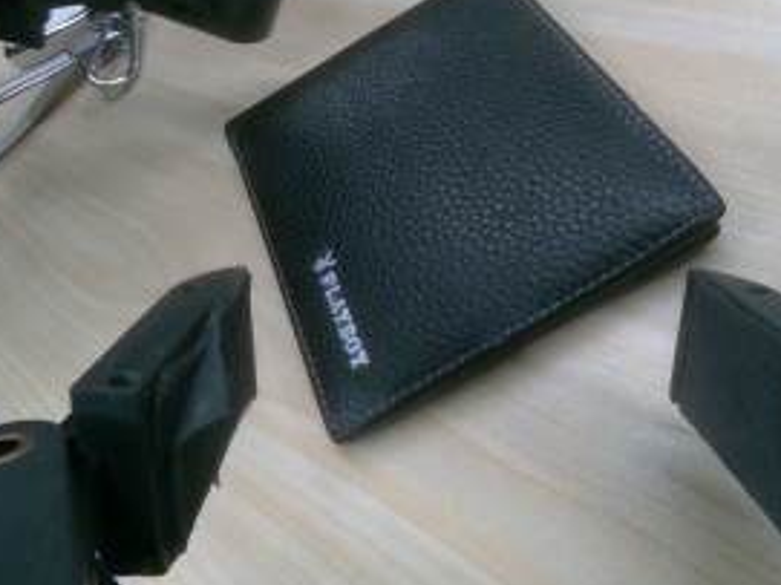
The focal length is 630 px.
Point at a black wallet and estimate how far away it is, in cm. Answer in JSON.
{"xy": [471, 185], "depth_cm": 16.2}
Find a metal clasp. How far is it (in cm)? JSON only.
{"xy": [90, 38], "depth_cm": 28.2}
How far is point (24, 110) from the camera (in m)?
0.290
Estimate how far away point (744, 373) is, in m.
0.082
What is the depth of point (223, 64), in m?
0.246
